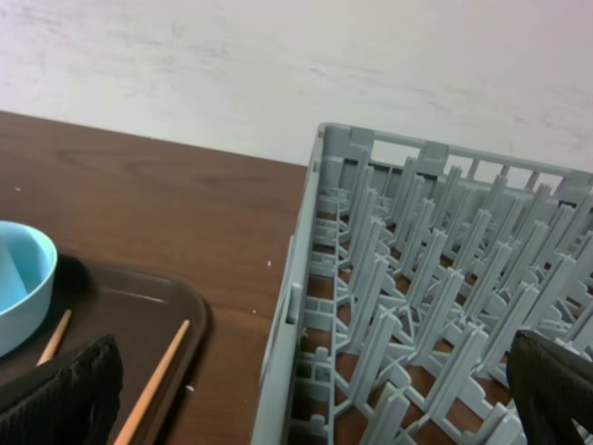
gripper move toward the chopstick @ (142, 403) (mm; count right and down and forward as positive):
-101, +133, +104
